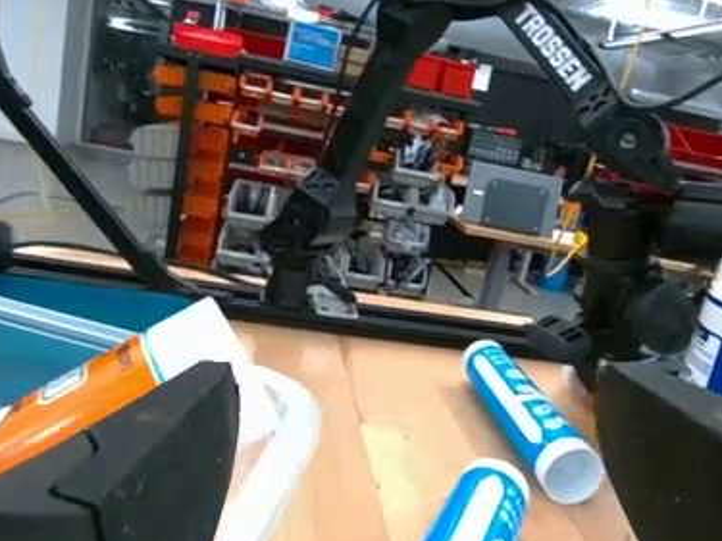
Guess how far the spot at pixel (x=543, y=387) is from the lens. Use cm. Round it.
Somewhere near 68 cm.
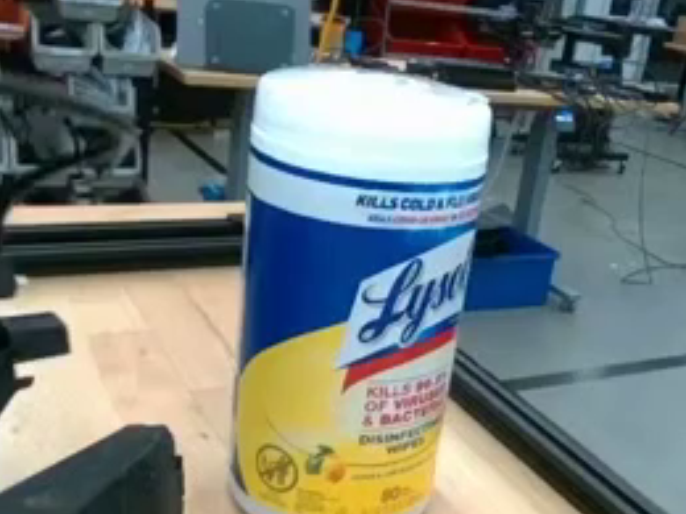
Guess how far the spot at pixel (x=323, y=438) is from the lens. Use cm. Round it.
Somewhere near 38 cm.
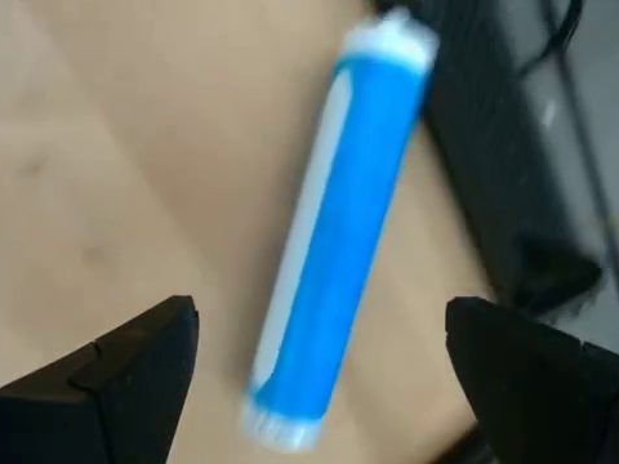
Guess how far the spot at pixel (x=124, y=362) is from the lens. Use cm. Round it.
Somewhere near 6 cm.
